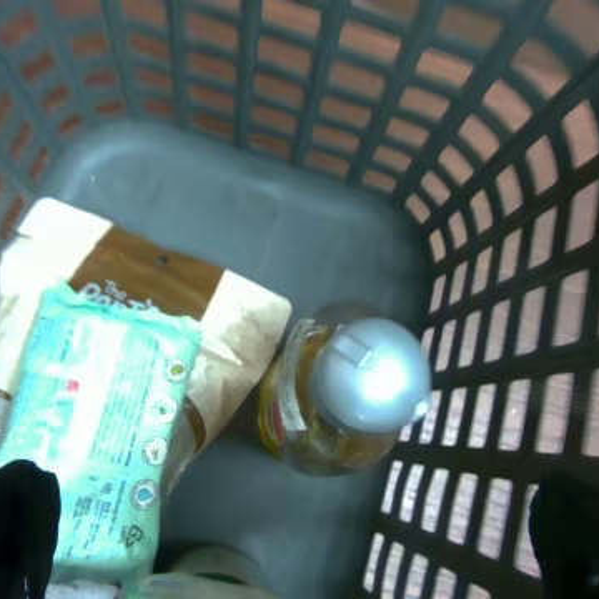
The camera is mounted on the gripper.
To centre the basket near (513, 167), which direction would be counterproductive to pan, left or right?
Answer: left
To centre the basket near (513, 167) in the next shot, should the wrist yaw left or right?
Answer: right
